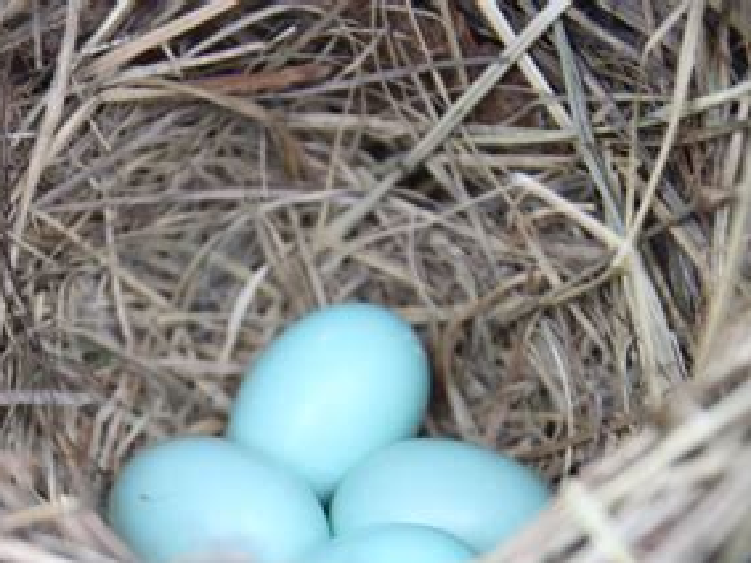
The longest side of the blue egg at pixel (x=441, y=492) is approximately twenty millimetres.
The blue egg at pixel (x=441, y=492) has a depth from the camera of two hundred twenty-two millimetres.
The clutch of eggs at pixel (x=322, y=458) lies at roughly two hundred thirty-three millimetres from the camera.
